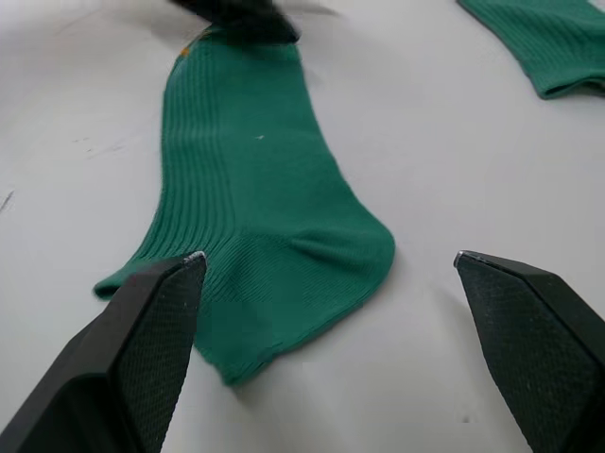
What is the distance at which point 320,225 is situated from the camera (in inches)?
5.60

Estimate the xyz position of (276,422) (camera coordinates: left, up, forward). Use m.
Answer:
(0.008, -0.060, 0.111)

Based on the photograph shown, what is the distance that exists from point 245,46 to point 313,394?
19.3cm

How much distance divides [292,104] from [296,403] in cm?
14.5

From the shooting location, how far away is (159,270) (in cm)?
7.8

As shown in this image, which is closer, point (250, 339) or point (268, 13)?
point (250, 339)

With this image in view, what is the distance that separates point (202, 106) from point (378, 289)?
0.433 feet

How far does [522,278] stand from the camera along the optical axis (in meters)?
0.074

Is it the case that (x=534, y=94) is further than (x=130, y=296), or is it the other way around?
(x=534, y=94)

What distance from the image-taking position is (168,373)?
2.95 inches

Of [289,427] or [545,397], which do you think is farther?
[289,427]

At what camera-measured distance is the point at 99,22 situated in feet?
0.913

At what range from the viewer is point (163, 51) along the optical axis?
24.6 cm

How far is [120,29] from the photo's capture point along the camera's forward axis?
26.9 centimetres

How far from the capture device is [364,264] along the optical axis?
132 millimetres

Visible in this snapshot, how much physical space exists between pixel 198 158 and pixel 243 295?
0.253 ft

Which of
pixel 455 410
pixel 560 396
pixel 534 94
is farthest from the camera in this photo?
pixel 534 94

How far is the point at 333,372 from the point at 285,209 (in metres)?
0.064

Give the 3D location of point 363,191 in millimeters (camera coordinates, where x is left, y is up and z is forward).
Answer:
(-27, 15, 164)

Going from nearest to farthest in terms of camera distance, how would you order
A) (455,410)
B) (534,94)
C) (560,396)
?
(560,396) < (455,410) < (534,94)

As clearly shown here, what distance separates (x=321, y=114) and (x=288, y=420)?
0.147m

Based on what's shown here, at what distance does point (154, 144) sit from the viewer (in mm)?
197

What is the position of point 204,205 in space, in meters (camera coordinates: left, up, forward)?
(0.041, 0.008, 0.156)
